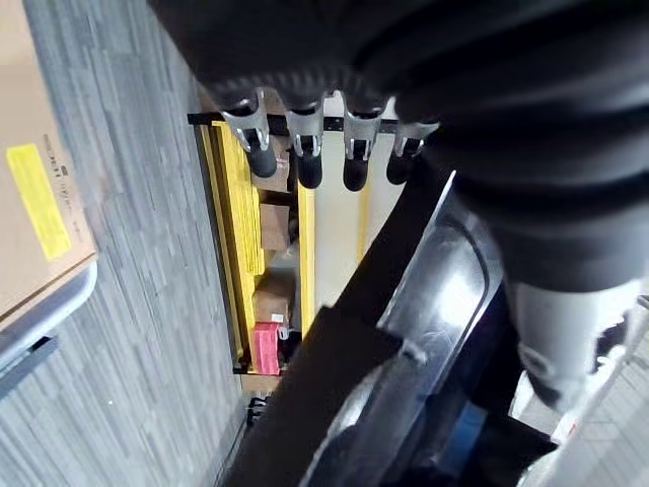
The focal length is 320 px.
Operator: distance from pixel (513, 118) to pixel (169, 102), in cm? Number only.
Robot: 147.1
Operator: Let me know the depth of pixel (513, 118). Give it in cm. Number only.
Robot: 6.2
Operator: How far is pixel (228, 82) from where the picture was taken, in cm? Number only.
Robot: 8.4
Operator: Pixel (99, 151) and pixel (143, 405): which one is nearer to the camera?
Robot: pixel (99, 151)
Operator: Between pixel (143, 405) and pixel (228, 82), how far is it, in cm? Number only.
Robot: 139.6
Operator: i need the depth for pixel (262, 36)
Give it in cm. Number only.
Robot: 6.8
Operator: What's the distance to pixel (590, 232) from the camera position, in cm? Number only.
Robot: 6.4
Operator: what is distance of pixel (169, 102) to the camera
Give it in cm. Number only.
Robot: 123.0
